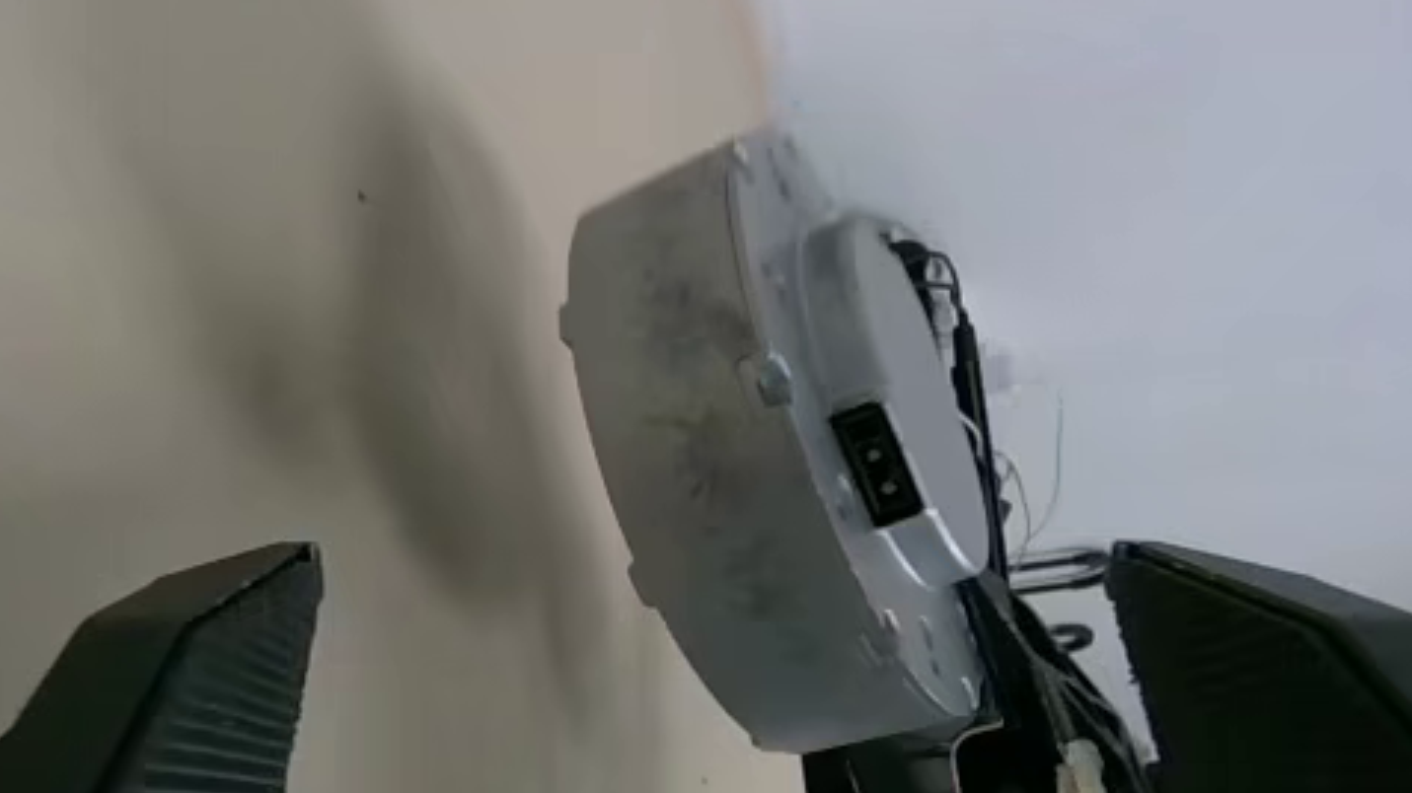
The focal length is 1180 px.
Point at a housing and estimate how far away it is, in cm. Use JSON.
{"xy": [738, 451], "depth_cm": 13.1}
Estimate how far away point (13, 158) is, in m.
0.12
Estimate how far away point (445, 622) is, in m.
0.19
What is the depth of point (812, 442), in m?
0.13
